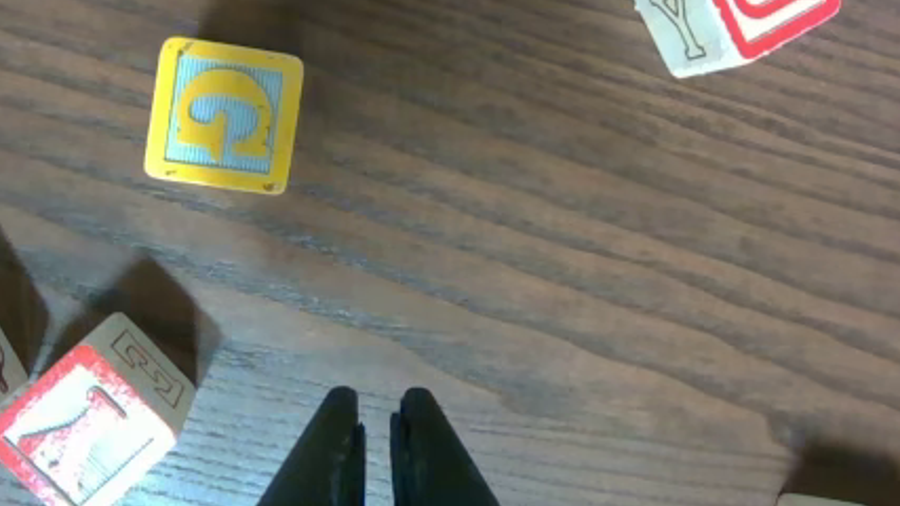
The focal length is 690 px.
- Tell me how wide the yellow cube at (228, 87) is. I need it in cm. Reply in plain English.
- In reality, the yellow cube at (228, 87) is 3.0 cm wide.
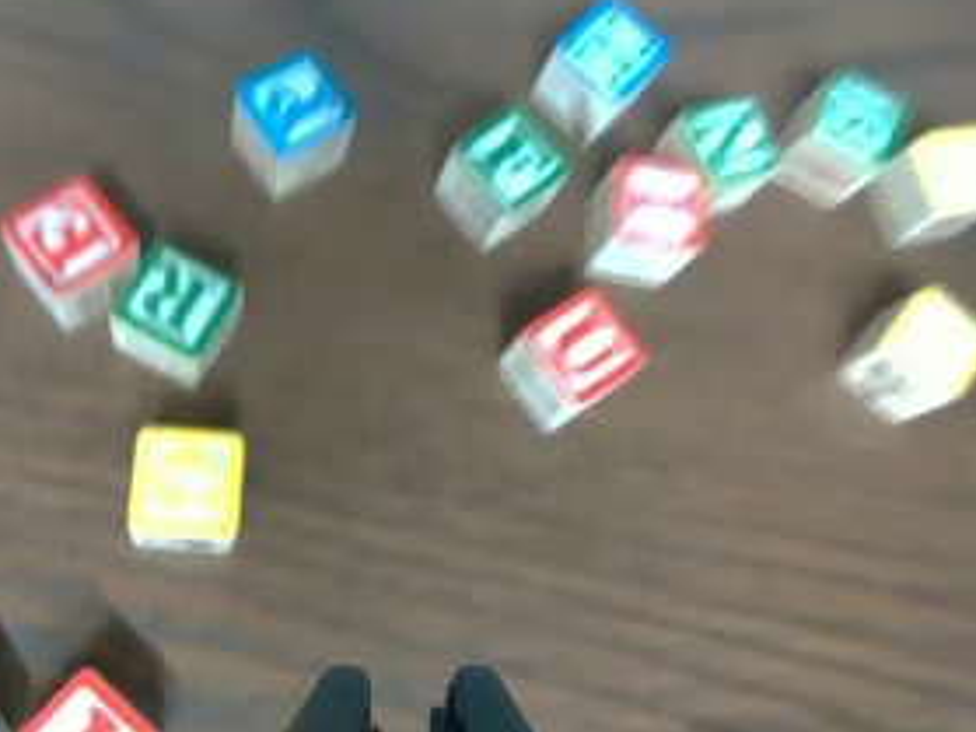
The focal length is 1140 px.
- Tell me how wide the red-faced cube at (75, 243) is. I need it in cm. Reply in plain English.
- In reality, the red-faced cube at (75, 243) is 3.3 cm wide.
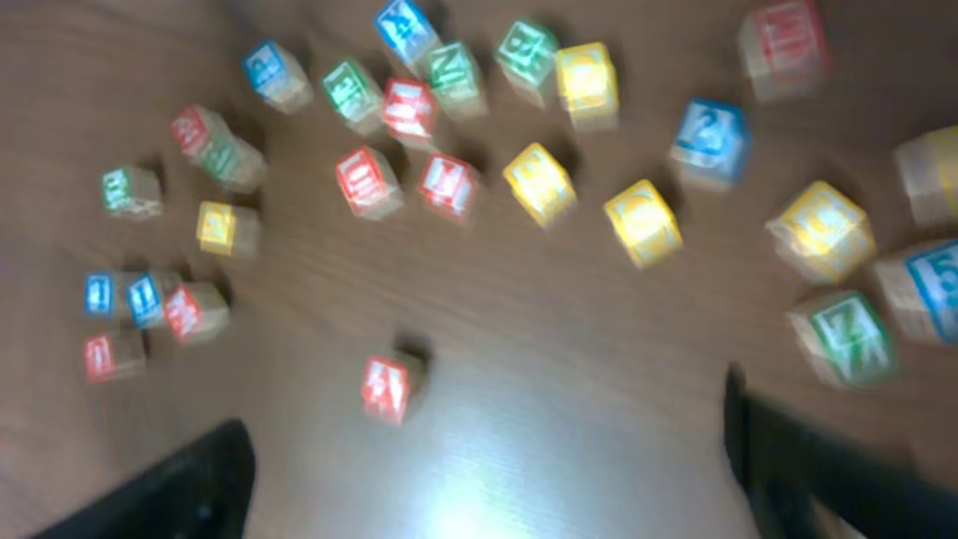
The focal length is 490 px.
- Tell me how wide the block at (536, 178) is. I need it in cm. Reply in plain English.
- In reality, the block at (536, 178) is 3.3 cm wide.
